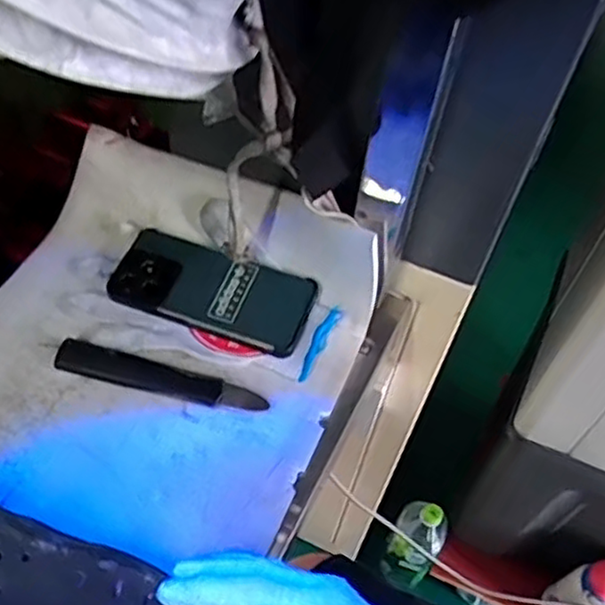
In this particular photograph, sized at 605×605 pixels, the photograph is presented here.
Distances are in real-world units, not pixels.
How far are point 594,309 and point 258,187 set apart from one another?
1.263 ft

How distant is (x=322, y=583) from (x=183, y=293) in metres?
0.272

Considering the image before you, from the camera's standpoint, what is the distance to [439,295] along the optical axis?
636 mm

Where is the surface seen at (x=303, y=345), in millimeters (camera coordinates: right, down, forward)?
(0, 36, 576)

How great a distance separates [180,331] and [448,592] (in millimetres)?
815

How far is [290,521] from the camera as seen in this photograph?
50.0cm

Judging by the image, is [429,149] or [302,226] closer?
[429,149]

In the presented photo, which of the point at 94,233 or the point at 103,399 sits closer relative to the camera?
the point at 103,399

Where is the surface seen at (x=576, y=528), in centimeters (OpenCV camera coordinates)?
(39.1, 32.3, 97.4)

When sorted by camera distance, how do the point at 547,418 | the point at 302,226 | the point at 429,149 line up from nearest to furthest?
the point at 429,149 < the point at 302,226 < the point at 547,418

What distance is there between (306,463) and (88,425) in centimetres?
16.9

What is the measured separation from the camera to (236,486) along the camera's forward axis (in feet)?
1.639

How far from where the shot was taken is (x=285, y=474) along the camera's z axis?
510mm

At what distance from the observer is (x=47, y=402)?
1.732 ft

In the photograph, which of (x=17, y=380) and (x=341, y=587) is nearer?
(x=341, y=587)

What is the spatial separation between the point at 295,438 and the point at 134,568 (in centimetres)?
15.7

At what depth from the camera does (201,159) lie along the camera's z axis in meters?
0.647

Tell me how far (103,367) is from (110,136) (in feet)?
0.741

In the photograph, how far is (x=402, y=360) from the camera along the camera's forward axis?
71.6 cm

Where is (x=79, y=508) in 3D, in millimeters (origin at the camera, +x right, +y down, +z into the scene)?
(-159, 146, 480)

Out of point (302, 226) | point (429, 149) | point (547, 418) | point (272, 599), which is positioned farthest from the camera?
point (547, 418)

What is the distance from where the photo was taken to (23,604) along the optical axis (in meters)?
0.408

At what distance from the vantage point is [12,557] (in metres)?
0.423
